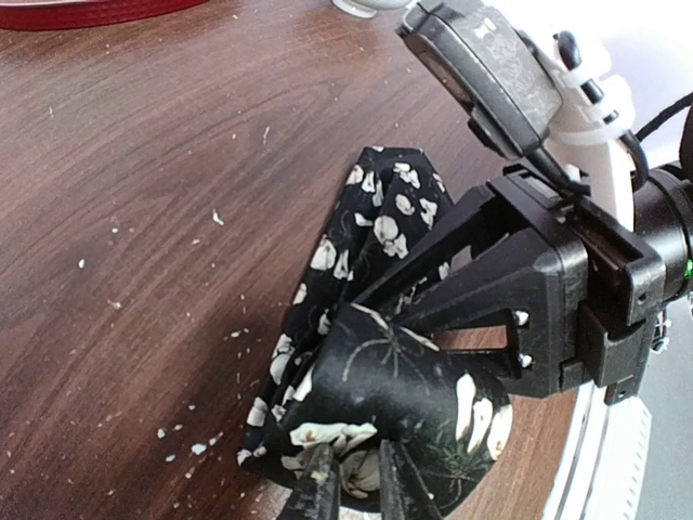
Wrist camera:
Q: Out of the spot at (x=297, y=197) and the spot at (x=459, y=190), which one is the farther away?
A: The spot at (x=459, y=190).
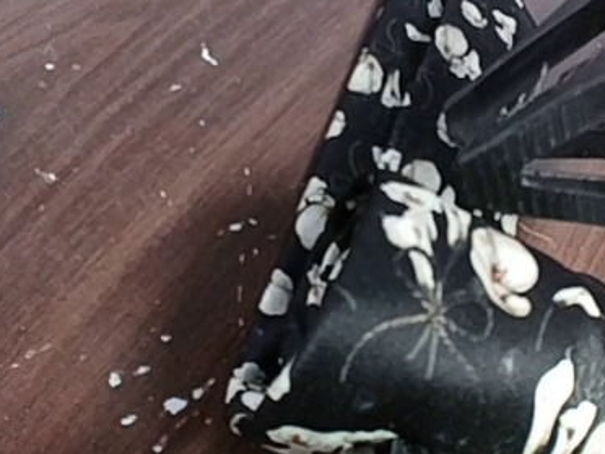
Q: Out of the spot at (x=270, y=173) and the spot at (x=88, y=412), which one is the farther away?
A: The spot at (x=270, y=173).
